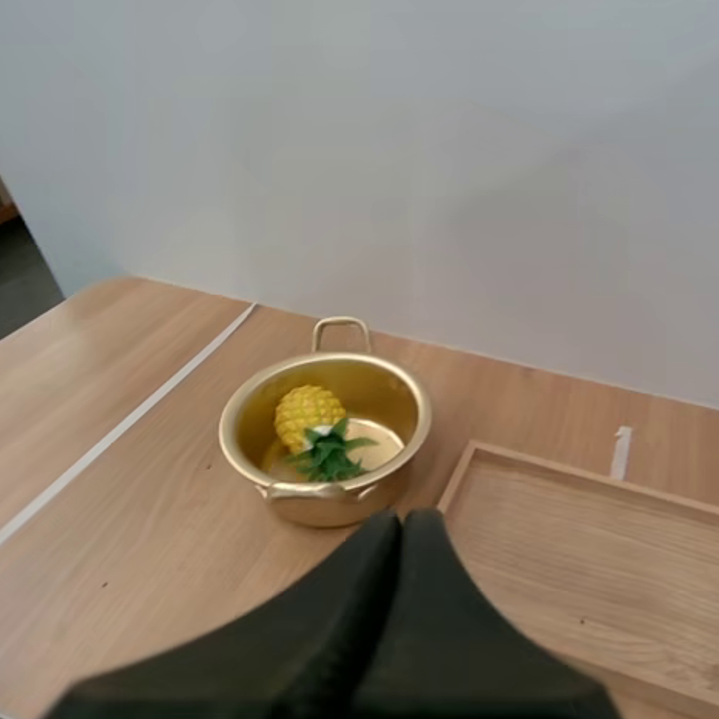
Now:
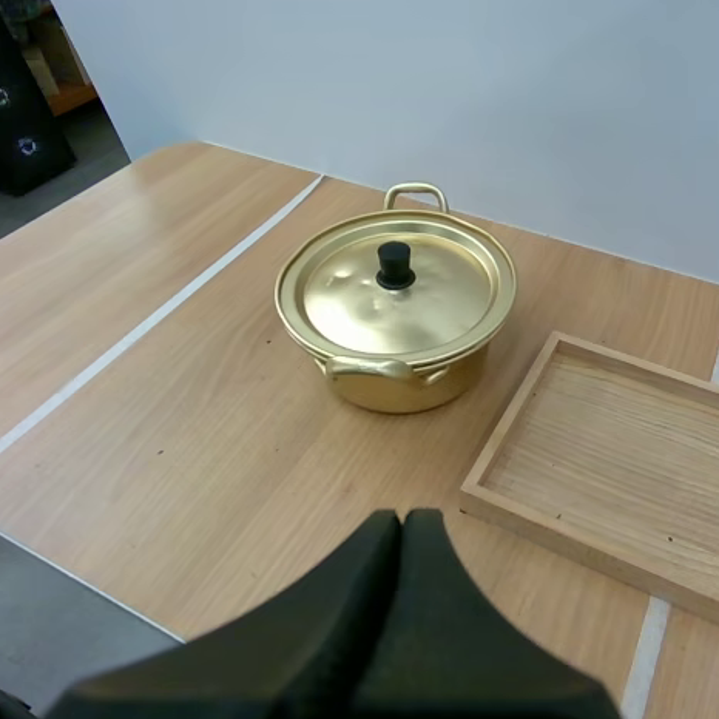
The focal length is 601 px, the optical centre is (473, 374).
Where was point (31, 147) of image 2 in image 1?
out of view
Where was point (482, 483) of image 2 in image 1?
hidden
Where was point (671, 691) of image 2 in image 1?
out of view
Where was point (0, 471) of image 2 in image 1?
out of view
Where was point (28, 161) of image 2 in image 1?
out of view
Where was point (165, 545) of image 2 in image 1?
hidden
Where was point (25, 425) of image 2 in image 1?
out of view
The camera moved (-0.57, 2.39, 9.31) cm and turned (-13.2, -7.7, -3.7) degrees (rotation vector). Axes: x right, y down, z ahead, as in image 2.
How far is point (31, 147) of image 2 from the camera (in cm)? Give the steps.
Match in image 1: out of view, so can't triangulate
Depth by eye ~ 185.9 cm
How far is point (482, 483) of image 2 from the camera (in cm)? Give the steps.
Match in image 1: hidden, so can't triangulate
Depth by eye ~ 38.7 cm
